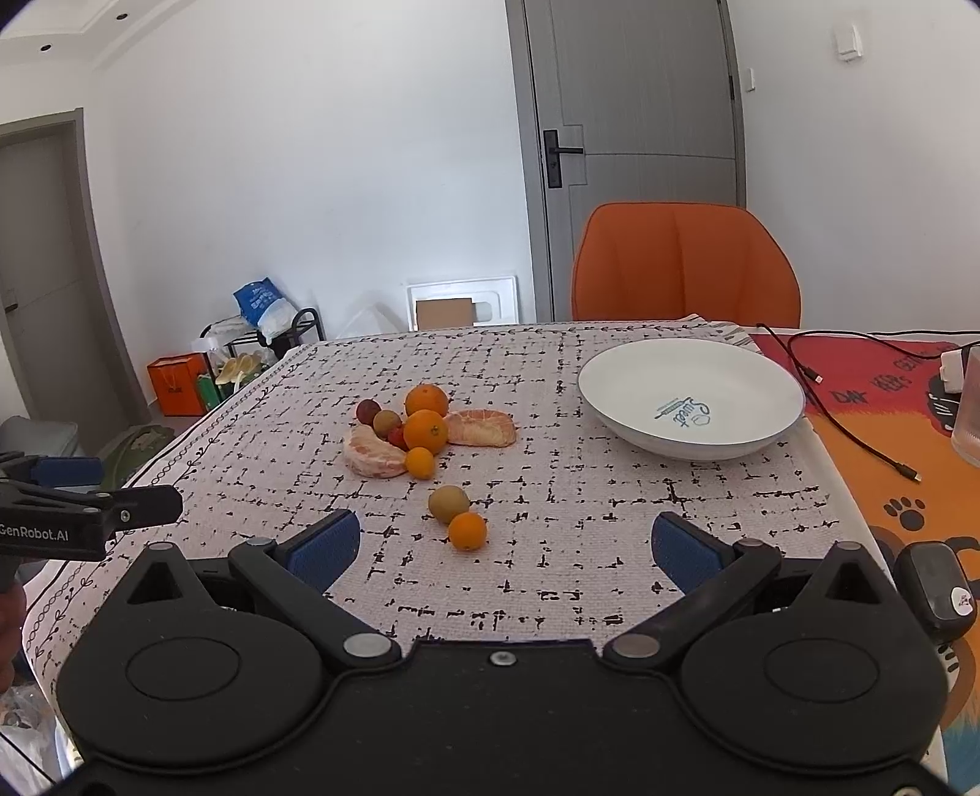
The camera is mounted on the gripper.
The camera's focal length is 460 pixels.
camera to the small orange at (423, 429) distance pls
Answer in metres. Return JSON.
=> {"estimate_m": 0.371}
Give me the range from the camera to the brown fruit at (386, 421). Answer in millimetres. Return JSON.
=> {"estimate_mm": 410}
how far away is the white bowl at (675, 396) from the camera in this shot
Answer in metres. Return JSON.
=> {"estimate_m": 0.420}
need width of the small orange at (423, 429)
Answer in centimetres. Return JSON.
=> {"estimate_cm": 3.8}
